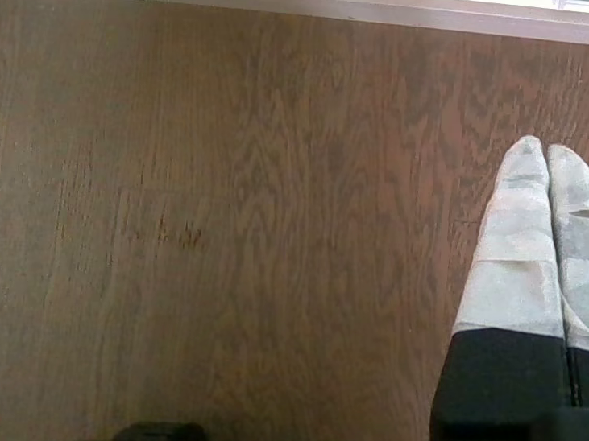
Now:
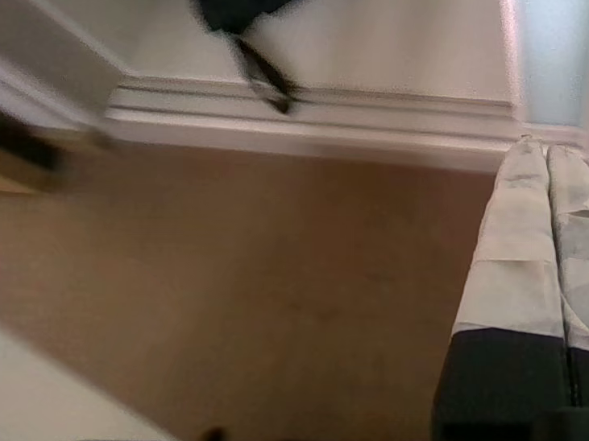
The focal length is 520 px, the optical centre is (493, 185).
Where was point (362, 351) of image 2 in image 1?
[237, 291]
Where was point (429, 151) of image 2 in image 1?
out of view
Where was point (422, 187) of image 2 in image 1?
[310, 50]
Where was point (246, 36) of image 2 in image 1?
out of view
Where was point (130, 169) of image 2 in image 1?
out of view
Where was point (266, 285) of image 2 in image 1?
[85, 200]
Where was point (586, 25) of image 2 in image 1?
out of view
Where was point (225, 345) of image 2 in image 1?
[34, 288]
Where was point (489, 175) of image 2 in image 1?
[410, 31]
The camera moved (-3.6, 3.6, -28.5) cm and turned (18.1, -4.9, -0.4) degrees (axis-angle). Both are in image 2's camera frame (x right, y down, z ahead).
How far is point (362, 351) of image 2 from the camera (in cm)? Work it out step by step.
Match in image 1: (237, 291)
Lens distortion: small
Without the rotation = (237, 291) rotated by (-18.1, 4.9, 0.4) degrees = (262, 470)
Parallax in y = 470 − 351 = 119 px
Pixels from centre = 470 − 185 = 285 px
Depth = (focal length × move down − pixels from centre × move ahead) / parallax = (520 × 3.6 − 285 × (-28.5)) / 119 = (1872 − (-8122.5)) / 119 = 9994.5 / 119 = 84.0 cm
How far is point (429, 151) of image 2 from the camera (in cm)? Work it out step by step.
Match in image 1: out of view, so can't triangulate
Depth ≈ 91.1 cm
